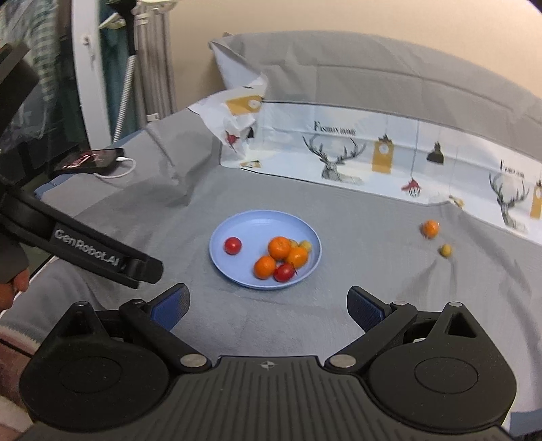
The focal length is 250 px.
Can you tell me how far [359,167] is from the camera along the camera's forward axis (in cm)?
70.4

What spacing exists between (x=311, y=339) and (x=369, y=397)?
11.76 inches

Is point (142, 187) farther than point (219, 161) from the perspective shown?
No

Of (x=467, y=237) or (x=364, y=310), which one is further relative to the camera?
(x=467, y=237)

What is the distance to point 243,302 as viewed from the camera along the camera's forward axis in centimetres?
36.7

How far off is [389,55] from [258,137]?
1.606 feet

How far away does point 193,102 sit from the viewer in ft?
3.360

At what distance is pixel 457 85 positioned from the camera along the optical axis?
1.592 ft

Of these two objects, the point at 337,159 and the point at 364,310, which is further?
the point at 337,159

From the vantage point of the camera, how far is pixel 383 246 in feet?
1.526

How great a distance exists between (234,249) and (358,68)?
0.602 meters

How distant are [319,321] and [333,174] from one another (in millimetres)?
461

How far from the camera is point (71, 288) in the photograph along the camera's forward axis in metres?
0.287

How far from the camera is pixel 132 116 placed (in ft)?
2.773

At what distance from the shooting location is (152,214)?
18.59 inches

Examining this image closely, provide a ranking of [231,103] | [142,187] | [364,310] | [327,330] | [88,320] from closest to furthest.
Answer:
[88,320], [364,310], [327,330], [142,187], [231,103]

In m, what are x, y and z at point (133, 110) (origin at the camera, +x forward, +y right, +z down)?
(0.840, -0.544, -0.472)

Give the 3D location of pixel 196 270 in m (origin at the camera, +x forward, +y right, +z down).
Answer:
(0.414, -0.121, 0.072)

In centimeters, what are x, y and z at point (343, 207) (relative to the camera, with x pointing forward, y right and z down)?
(56.9, 17.3, -4.8)

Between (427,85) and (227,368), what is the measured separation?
2.573ft

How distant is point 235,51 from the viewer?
681 millimetres

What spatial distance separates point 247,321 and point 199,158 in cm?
40.0

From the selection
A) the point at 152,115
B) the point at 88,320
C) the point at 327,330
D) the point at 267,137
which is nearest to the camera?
the point at 88,320
